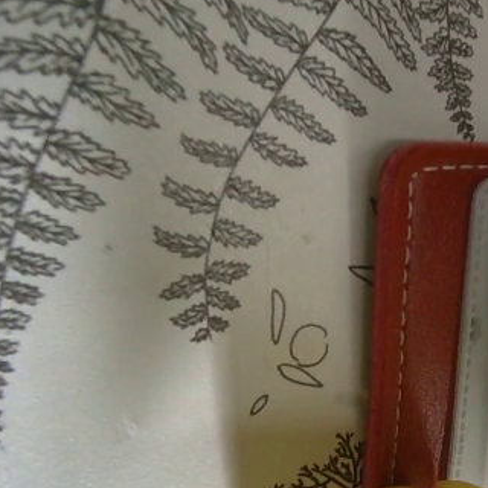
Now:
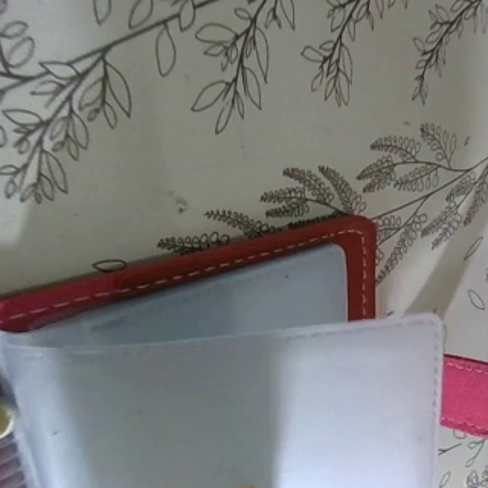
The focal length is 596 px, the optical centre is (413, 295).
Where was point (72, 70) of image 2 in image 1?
out of view
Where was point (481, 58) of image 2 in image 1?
out of view
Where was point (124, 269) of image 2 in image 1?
out of view
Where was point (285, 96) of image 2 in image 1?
out of view
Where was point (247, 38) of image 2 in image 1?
out of view
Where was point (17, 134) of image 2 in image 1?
out of view
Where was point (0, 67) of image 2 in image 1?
out of view
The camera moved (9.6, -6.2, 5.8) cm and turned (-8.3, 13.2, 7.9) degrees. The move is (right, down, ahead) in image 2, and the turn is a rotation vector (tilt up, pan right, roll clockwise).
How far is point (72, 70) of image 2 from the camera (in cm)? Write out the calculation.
Match in image 1: out of view, so can't triangulate
Depth by eye ~ 8.3 cm
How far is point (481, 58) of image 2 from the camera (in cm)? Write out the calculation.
Match in image 1: out of view, so can't triangulate
Depth by eye ~ 16.0 cm
